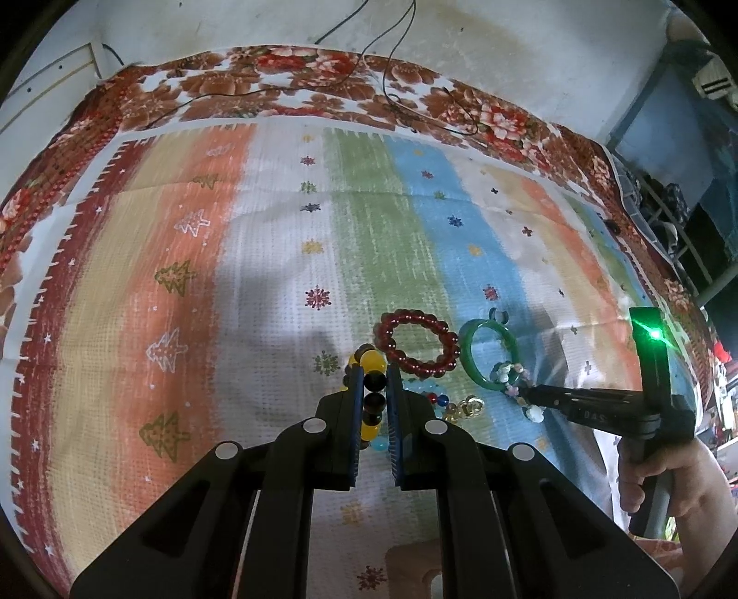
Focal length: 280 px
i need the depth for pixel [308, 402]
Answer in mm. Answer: About 195 mm.
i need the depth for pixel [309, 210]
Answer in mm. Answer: About 300 mm.
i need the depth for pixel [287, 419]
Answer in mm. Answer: About 184 mm.
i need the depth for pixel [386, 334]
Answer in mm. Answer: About 245 mm.
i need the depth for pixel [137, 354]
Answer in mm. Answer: About 167 mm.
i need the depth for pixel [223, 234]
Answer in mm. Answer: About 250 mm.
